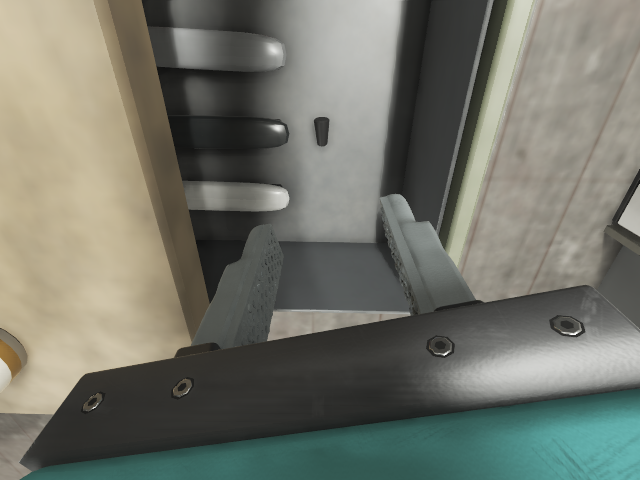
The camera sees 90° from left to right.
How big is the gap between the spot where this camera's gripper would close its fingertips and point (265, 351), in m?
0.092

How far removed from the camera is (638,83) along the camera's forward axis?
36.62 inches

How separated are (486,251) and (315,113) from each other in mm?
1106

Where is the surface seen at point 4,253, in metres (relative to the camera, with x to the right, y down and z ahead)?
(-0.206, 0.009, 0.209)

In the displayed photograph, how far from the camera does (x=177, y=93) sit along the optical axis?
14.03 inches

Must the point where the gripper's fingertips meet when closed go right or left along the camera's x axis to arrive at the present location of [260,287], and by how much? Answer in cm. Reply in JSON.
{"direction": "left", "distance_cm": 2.6}

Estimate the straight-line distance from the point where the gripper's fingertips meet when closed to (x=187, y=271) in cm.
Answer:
13.0

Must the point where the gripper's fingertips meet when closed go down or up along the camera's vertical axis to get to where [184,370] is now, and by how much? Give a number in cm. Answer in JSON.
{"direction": "down", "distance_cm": 3.3}

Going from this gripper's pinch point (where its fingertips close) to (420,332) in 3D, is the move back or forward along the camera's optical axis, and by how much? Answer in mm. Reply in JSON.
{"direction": "back", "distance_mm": 92}

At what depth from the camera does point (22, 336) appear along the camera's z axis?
0.250m

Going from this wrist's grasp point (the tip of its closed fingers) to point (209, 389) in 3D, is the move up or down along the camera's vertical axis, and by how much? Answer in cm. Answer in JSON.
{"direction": "down", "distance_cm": 3.5}

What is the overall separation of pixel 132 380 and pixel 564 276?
5.261 ft

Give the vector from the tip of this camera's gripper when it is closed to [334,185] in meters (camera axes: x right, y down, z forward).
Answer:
(0.014, -0.064, 0.256)

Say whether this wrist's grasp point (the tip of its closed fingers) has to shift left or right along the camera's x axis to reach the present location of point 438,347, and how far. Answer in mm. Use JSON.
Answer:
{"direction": "right", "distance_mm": 16}

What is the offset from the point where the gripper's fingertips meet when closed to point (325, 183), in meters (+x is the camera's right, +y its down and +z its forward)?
(0.003, -0.066, 0.255)

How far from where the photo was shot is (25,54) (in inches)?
5.89

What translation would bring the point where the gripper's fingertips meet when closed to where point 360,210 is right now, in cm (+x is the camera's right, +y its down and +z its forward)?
(5.0, -3.4, 27.4)

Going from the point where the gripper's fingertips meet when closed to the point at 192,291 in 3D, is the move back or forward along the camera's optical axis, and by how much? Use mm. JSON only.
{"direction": "forward", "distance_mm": 87}

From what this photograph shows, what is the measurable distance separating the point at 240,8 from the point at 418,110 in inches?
8.14

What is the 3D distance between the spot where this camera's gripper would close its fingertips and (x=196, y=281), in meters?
0.142
